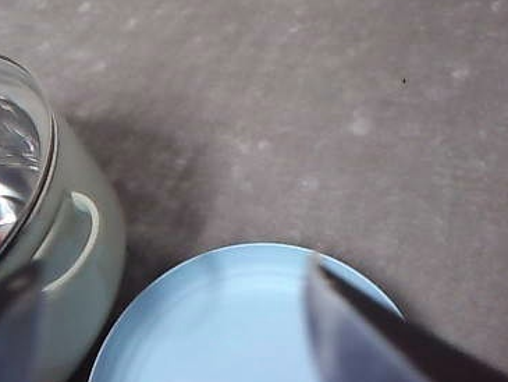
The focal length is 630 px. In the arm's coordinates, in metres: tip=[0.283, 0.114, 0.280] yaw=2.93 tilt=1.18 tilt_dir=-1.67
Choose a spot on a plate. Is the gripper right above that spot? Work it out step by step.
Plate: pixel (234, 365)
Going straight down, the gripper lands: below the image
Offset right in the image ~ -0.026 m
Offset up in the image ~ 0.112 m
Image right, in the arm's axes = (cos(yaw), sin(yaw)) = (cos(2.93), sin(2.93)) = (-0.978, 0.210)
Image up, in the arm's axes = (-sin(yaw), cos(yaw)) = (-0.210, -0.978)
Move = offset right * image right + offset up * image up = -0.026 * (-0.978, 0.210) + 0.112 * (-0.210, -0.978) = (0.002, -0.115) m
Target = tip + move = (0.283, 0.114) + (0.002, -0.115) = (0.285, -0.001) m
Distance to move = sqrt(0.002**2 + (-0.115)**2) = 0.115 m
Lined up (within 0.02 m)? 0.115 >= 0.02, so no
